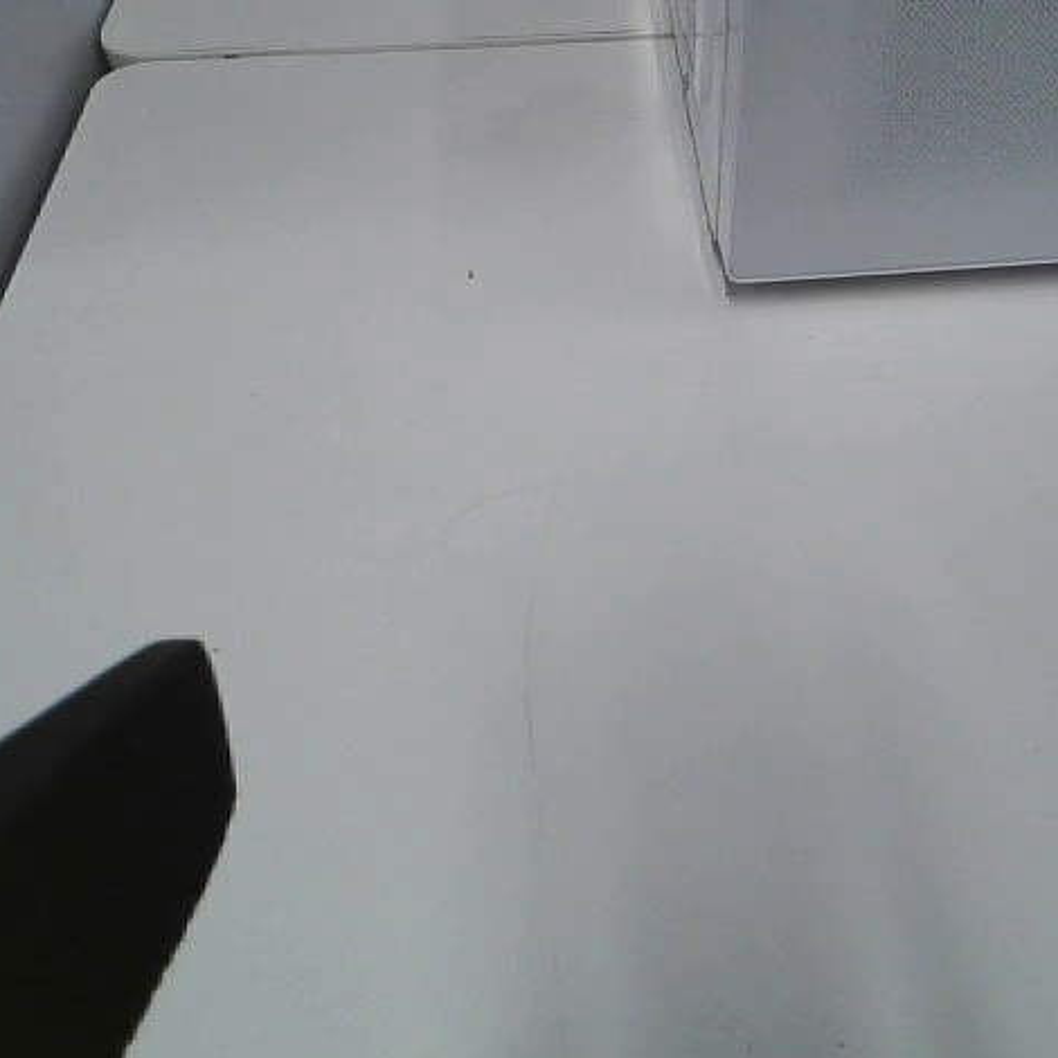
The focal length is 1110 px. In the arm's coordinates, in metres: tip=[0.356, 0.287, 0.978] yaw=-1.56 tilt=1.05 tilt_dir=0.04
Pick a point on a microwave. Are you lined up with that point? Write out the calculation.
Microwave: at (1027, 113)
Going straight down, the gripper lands: below the image
Gap right in the image ≈ 0.151 m
Gap up in the image ≈ 0.368 m
Image right, in the arm's axes = (cos(yaw), sin(yaw)) = (cos(-1.56), sin(-1.56)) = (0.011, -1.000)
Image up, in the arm's axes = (-sin(yaw), cos(yaw)) = (1.000, 0.011)
Move = gap right * image right + gap up * image up = 0.151 * (0.011, -1.000) + 0.368 * (1.000, 0.011) = (0.370, -0.147) m
Goal = tip + move = (0.356, 0.287) + (0.370, -0.147) = (0.726, 0.140) m
Distance to move = sqrt(0.370^2 + (-0.147)^2) = 0.398 m
Lined up (within 0.02 m)? 0.398 >= 0.02, so no
